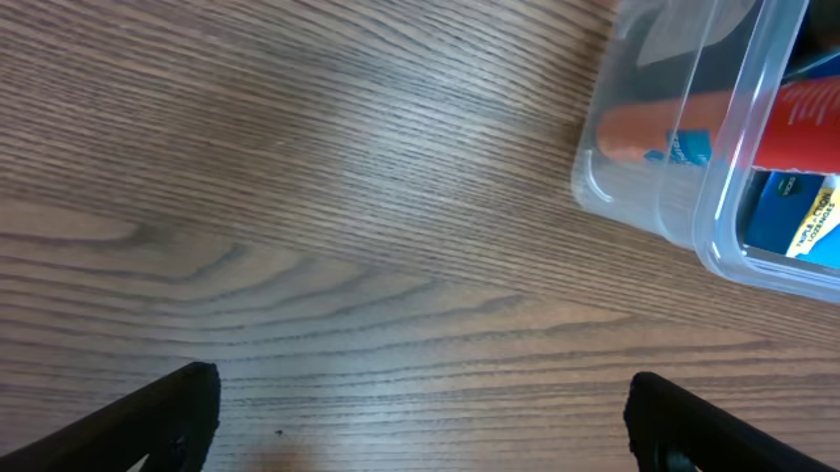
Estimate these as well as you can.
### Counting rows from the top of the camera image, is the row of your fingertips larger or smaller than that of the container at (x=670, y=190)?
larger

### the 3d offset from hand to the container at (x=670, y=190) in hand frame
0.085 m right, 0.023 m up and 0.066 m forward

